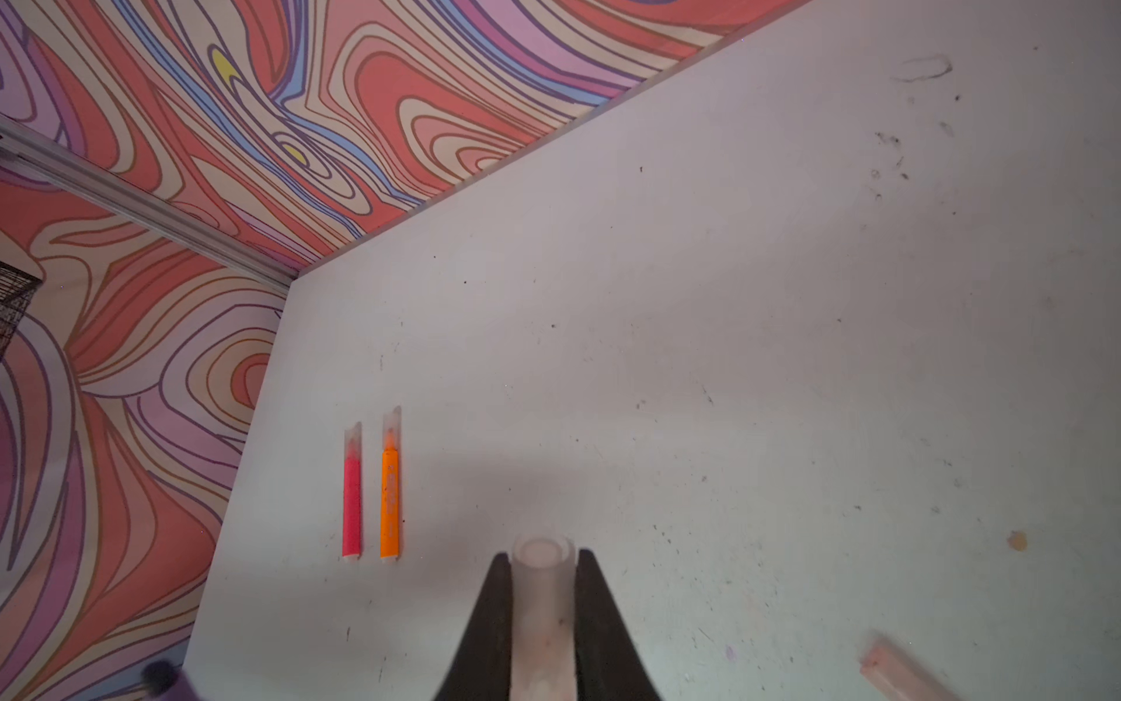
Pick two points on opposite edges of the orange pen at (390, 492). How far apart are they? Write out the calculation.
Real size ~ 13.8 cm
Opposite edges: (390, 412), (390, 557)
Size in the image = 557 - 412 = 145 px
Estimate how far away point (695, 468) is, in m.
0.255
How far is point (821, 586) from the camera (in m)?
0.204
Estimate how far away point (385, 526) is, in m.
0.371
